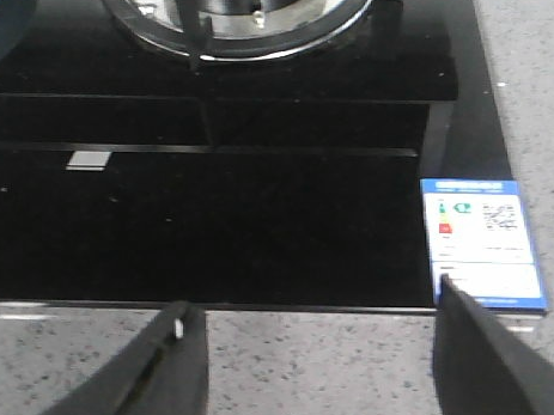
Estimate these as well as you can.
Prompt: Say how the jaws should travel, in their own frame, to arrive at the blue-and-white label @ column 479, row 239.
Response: Move the gripper 7.4 cm to the right, 4.8 cm down and 14.2 cm forward.

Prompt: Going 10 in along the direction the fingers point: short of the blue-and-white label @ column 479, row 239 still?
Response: No

